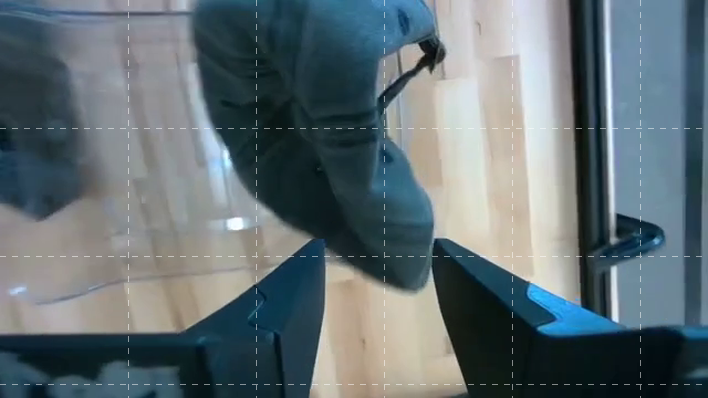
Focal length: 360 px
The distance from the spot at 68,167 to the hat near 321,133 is 0.28 metres.
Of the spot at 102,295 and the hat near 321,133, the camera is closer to the hat near 321,133.
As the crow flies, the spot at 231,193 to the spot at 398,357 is 0.24 metres.
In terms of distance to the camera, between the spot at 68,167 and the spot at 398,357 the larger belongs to the spot at 398,357.
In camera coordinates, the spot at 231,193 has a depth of 0.33 metres.
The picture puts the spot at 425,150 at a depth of 0.34 metres.
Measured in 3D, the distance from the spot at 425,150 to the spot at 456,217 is 0.07 metres.
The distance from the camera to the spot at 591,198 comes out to 0.36 metres.
